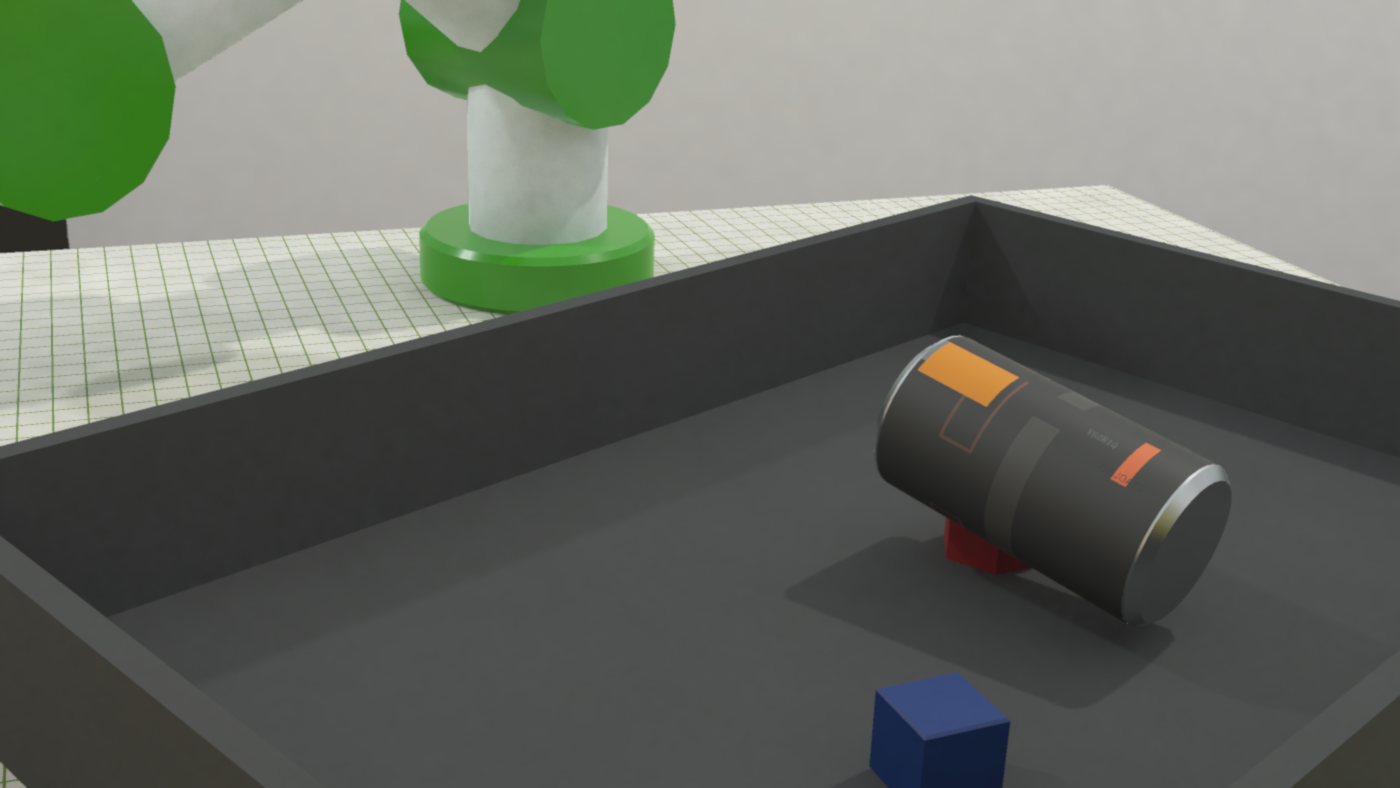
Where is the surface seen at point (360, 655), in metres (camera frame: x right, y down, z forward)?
(-0.120, 0.093, 0.584)

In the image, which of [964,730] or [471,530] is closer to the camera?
[964,730]

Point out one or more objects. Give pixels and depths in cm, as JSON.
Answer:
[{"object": "can", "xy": [1053, 478], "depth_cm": 59.0}]

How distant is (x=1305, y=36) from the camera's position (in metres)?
3.604

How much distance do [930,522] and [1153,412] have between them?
0.189 m

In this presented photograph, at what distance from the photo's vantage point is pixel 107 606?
1.974ft

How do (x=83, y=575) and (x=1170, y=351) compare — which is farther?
(x=1170, y=351)

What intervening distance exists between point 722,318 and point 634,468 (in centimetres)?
9.9

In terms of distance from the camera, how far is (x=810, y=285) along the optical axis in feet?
2.764

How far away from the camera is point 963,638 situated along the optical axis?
610mm

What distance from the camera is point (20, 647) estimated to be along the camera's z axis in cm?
48.3

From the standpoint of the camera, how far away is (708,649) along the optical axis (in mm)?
596

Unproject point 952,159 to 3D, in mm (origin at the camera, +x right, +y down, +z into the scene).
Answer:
(542, -504, 3540)

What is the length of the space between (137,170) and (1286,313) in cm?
55.4

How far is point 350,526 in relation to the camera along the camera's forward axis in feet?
2.205

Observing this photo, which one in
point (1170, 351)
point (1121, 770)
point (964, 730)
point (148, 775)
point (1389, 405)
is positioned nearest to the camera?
point (148, 775)

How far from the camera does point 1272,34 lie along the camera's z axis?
11.765 ft

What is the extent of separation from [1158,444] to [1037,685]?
97 mm
